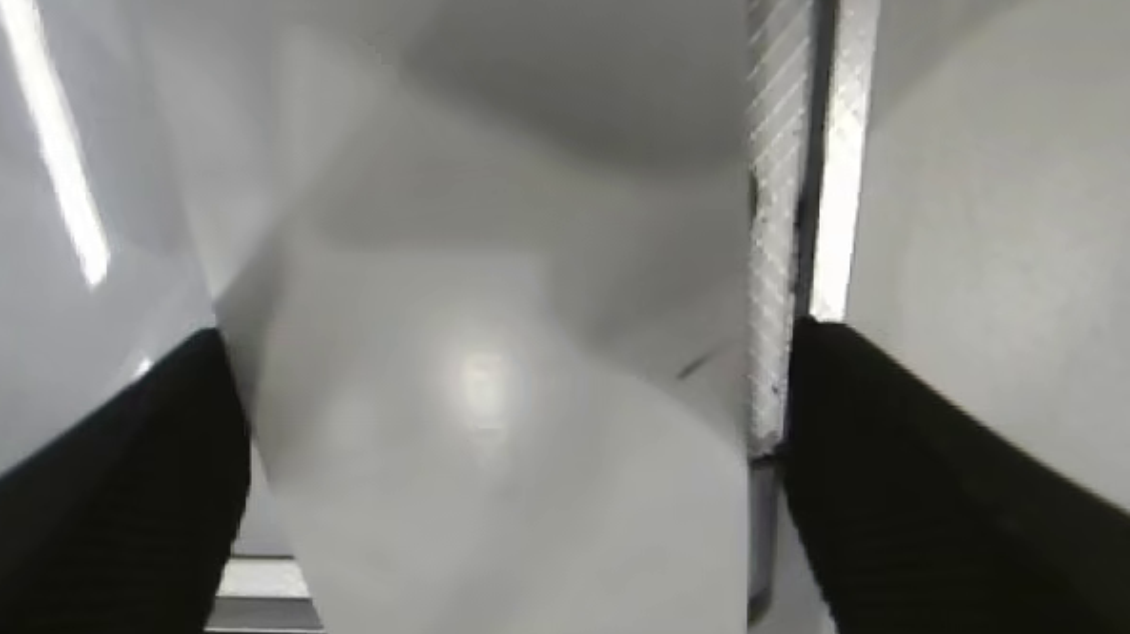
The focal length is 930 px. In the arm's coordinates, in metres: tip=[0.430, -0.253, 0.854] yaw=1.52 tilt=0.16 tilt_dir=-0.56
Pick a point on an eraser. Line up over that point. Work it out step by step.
Eraser: pixel (464, 109)
Spot straight below the gripper: (515, 383)
Error right in the picture: about -0.006 m
Error up in the picture: about 0.040 m
Picture right, in the arm's axes = (cos(yaw), sin(yaw)) = (cos(1.52), sin(1.52)) = (0.051, 0.999)
Picture up, in the arm's axes = (-sin(yaw), cos(yaw)) = (-0.999, 0.051)
Move = error right * picture right + error up * picture up = -0.006 * (0.051, 0.999) + 0.040 * (-0.999, 0.051) = (-0.040, -0.004) m
New position = tip + move = (0.430, -0.253) + (-0.040, -0.004) = (0.390, -0.257) m
Distance to move = sqrt((-0.040)^2 + (-0.004)^2) = 0.040 m
Lined up before moving (within 0.02 m)? 0.040 >= 0.02, so no
